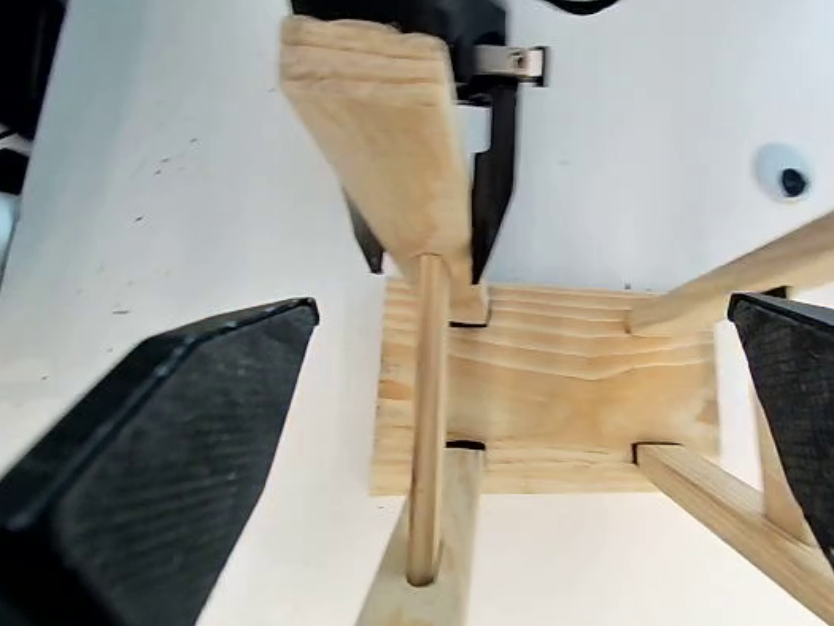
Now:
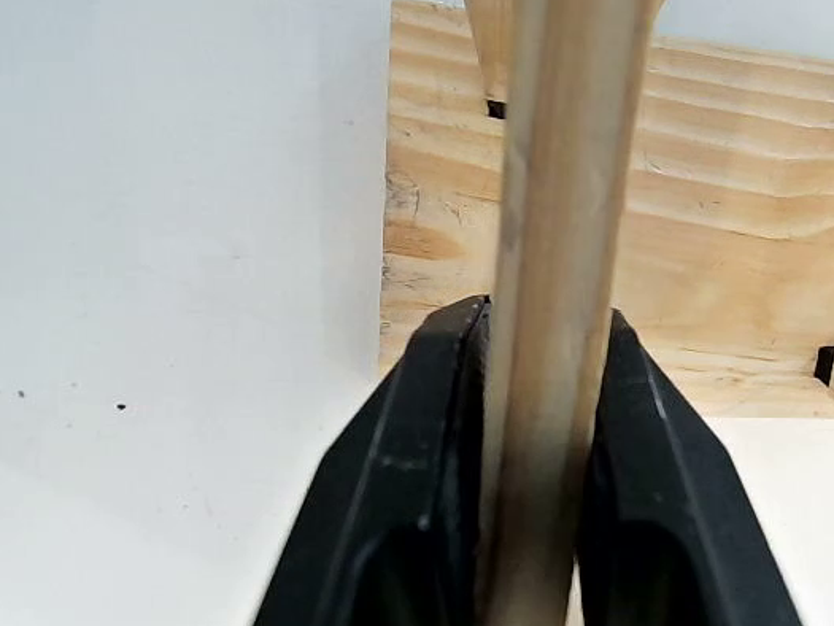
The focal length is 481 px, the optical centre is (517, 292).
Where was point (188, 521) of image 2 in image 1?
[219, 609]
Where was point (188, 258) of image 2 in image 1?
hidden
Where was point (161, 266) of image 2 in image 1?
hidden
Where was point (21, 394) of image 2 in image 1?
hidden
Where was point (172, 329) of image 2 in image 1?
hidden
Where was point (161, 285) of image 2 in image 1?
hidden
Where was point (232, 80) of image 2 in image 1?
hidden
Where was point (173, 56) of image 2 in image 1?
hidden
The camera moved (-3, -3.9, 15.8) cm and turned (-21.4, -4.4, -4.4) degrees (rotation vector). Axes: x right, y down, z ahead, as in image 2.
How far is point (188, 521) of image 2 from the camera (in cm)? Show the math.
Same point in image 1: (219, 609)
Lens distortion: small
Corrected for the turn = (219, 609) rotated by (21.4, 4.4, 4.4) degrees = (291, 370)
Parallax in y = 370 - 521 = -151 px
Pixels from centre = 370 - 292 = 78 px
Depth = (focal length * move down - pixels from centre * move ahead) / parallax = (481 * (-3.9) - 78 * 15.8) / (-151) = (-1875.9 - 1232.4) / (-151) = -3108.3 / (-151) = 20.6 cm
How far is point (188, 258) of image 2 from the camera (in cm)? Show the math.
Same point in image 1: hidden, so can't triangulate
Estimated depth ≈ 18.4 cm
